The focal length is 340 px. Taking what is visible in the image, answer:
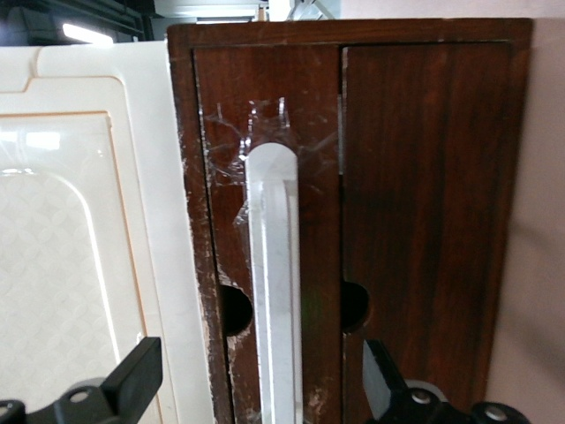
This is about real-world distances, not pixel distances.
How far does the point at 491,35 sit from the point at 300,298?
7.79 inches

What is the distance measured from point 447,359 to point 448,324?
31mm

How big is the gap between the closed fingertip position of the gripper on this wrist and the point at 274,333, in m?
0.042

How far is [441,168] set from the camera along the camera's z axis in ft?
0.709

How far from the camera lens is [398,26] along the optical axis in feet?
0.628

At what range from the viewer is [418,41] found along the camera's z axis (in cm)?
19.5

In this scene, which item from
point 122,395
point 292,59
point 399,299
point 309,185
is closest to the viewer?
point 122,395

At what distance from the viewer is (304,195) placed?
0.217 metres

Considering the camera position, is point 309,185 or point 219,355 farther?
point 219,355

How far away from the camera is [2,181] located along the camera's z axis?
211 mm

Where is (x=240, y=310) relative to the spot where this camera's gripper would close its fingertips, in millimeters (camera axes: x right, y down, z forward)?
(-20, 14, 81)

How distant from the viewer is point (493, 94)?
8.08 inches

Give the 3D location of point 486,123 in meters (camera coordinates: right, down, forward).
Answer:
(0.125, -0.058, 0.210)

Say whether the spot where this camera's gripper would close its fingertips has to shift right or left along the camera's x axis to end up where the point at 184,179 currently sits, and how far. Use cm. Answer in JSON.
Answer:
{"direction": "left", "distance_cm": 4.9}

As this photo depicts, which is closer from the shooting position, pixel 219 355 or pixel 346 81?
pixel 346 81

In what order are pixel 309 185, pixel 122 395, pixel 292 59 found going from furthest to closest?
pixel 309 185
pixel 292 59
pixel 122 395

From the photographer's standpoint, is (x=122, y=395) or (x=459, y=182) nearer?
(x=122, y=395)

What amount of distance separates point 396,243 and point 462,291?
6.5 cm

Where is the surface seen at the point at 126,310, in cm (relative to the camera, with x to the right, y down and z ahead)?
(-11.1, 6.5, 23.8)

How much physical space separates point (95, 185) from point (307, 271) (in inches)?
5.77

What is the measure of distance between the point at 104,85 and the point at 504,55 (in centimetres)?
23.4

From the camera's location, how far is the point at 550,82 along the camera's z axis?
7.51 inches

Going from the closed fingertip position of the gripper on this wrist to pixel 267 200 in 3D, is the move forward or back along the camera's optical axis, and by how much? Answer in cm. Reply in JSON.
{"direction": "forward", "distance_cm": 2.0}

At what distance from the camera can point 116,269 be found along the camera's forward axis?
22.9cm

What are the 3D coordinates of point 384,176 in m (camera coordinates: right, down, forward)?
(0.062, -0.026, 0.215)

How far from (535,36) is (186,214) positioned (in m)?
0.234

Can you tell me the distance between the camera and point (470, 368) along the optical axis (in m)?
0.265
